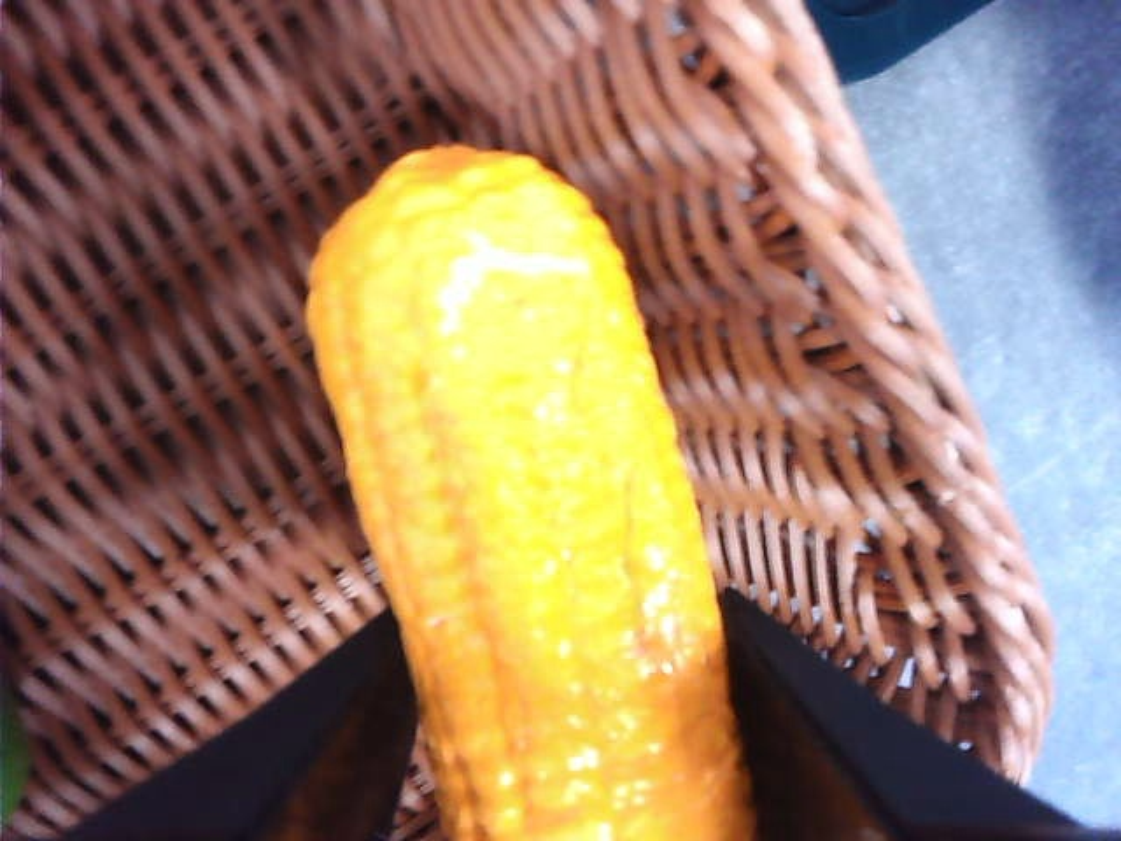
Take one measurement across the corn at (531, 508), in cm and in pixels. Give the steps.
Physical size ~ 4.2 cm
Edges: (376, 551), (683, 467)
Apparent size = sqrt((683 - 376)**2 + (551 - 467)**2) = 318 px
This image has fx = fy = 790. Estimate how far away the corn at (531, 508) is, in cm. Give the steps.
Distance = focal length * physical size / apparent size = 790 * 4.2 / 318 = 10.4 cm
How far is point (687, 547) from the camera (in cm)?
10.5
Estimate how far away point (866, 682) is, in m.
0.141
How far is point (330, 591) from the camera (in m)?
0.150
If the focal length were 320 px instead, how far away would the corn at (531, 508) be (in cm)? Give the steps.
Distance = focal length * physical size / apparent size = 320 * 4.2 / 318 = 4.2 cm
